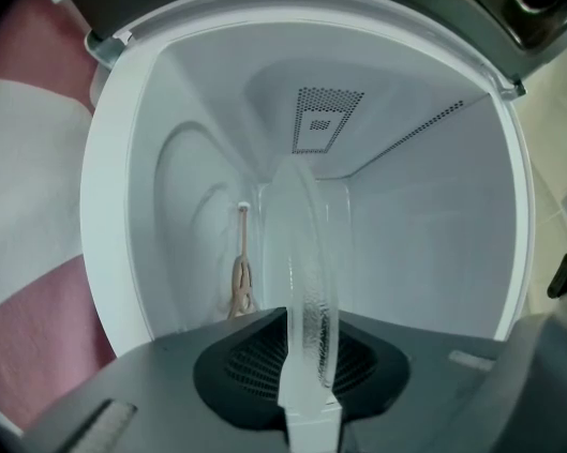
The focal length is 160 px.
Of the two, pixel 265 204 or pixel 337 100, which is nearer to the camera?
pixel 337 100

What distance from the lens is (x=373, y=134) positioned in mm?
143

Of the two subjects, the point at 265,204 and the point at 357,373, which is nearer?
the point at 357,373

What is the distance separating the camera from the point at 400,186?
6.10 inches

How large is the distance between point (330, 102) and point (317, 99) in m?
0.013

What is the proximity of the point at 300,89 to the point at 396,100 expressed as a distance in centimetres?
7.4

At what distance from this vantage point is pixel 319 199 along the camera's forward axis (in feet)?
0.968

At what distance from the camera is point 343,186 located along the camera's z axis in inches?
11.45

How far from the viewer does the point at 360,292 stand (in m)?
0.272

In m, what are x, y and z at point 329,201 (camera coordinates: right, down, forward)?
(0.087, -0.048, 0.300)

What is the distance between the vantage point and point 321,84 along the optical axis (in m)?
0.098

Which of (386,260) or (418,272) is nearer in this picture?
(418,272)

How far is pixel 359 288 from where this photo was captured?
0.276 m

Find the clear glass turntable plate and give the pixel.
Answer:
(306, 272)

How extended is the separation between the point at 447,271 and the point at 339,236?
8.25 inches

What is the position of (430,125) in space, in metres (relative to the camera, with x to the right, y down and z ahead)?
(0.117, -0.085, 0.089)

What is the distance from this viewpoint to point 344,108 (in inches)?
4.97

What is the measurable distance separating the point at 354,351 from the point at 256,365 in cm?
5.2
